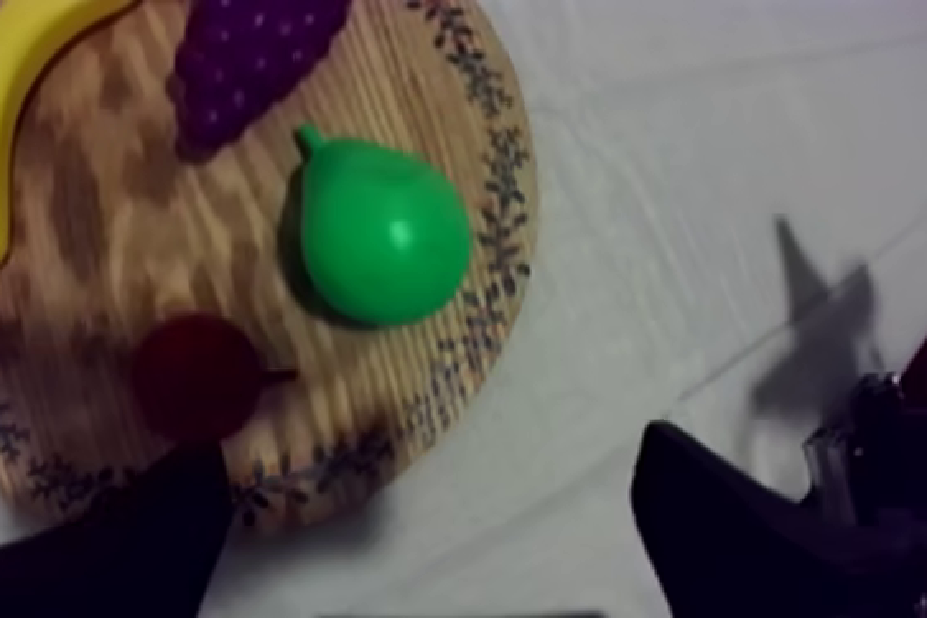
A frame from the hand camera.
Prompt: Would the NumPy slice img[:, img.shape[1] // 2:] include the small red fruit at [198, 376]?
Response: no

Prompt: Which way would you flick the small red fruit at [198, 376], right or left from the camera's view, to widen its gap to the pear?
Response: left

Prompt: If you ran np.fliplr on the photo, which side would the grapes at [251, 60] appear on, right or left?
Response: right

Prompt: If the grapes at [251, 60] were dragged vertically to the bottom of the photo, would the bottom-right quarter contain it?
Response: no

